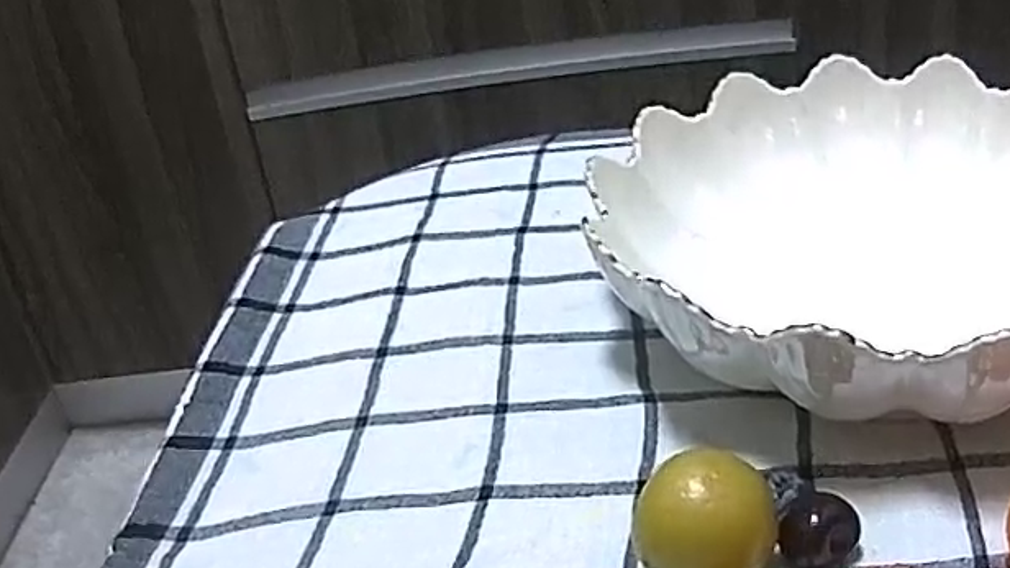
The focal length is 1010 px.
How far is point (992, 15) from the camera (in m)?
0.99
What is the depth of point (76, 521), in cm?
108.4
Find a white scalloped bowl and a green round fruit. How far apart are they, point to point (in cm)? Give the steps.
White scalloped bowl: at (861, 247), depth ≈ 49.2 cm
Green round fruit: at (705, 506), depth ≈ 30.6 cm
Offset across the image ≈ 13.6 cm
Depth offset = 49.2 − 30.6 = 18.6 cm
Total distance = √(offset across the image² + depth offset²) = √(13.6² + 18.6²) = 23.0 cm
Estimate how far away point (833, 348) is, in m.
0.33
